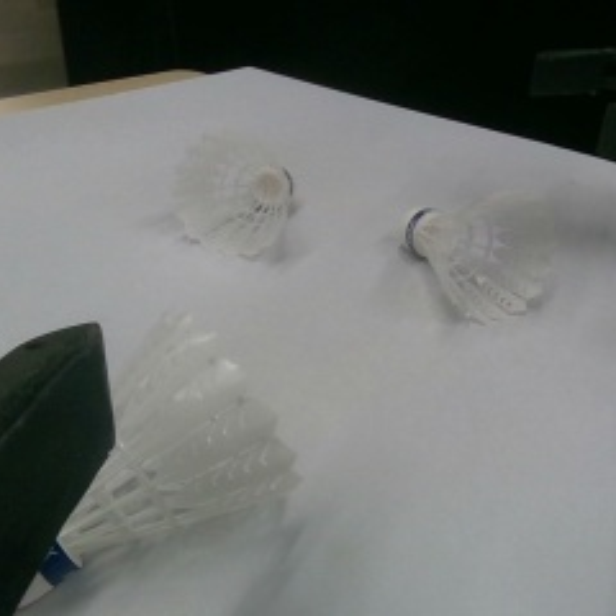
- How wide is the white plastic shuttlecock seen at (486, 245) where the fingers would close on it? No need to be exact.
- 6 centimetres
